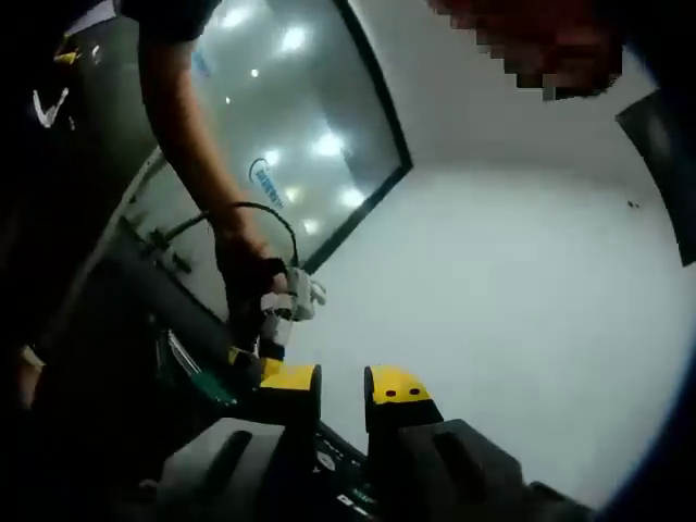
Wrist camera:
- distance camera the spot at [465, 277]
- ~770 millimeters
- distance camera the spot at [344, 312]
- ~867 millimeters
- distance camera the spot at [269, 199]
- ~910 millimeters
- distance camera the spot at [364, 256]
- ~1042 millimeters
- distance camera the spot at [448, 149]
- ~1290 millimeters
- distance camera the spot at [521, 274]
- ~673 millimeters
